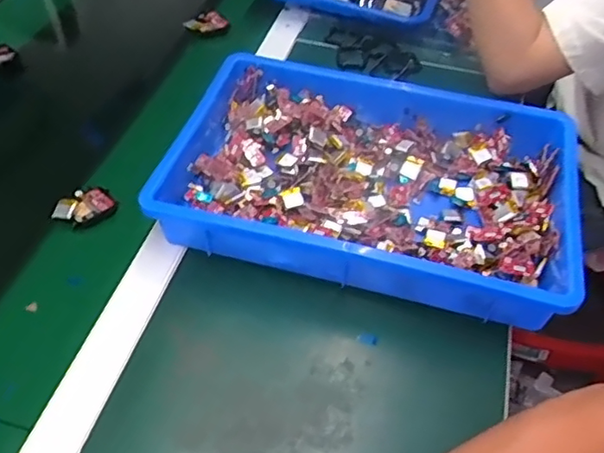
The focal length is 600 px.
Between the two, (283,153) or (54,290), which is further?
(283,153)

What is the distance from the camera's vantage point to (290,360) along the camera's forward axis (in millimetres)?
489

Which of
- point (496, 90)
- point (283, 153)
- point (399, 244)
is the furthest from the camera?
point (496, 90)

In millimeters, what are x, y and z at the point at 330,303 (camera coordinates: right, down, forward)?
(25, 68, 521)

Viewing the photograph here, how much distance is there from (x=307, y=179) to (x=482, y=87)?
31.4cm

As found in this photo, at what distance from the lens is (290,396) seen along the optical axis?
46.7 cm

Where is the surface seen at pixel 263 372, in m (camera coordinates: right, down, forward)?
(-0.032, 0.118, 0.483)

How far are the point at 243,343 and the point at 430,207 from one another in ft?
0.757

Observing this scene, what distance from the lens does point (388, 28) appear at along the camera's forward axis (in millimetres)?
799

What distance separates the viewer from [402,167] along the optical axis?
609 millimetres

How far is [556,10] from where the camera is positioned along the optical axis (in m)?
0.641

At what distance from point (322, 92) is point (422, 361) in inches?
12.46

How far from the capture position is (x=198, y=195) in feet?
1.852

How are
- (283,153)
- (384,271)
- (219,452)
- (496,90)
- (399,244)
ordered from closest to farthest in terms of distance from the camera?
(219,452), (384,271), (399,244), (283,153), (496,90)

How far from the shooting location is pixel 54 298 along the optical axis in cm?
53.0

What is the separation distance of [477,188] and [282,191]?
0.196 metres

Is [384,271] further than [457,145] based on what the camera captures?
No

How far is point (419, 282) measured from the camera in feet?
1.590

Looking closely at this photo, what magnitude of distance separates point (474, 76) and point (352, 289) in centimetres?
37.6

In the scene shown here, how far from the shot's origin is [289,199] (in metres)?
0.558

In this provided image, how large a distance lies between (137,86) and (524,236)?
1.081 meters

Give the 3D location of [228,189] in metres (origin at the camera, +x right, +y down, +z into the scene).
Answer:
(-0.070, -0.035, 0.571)
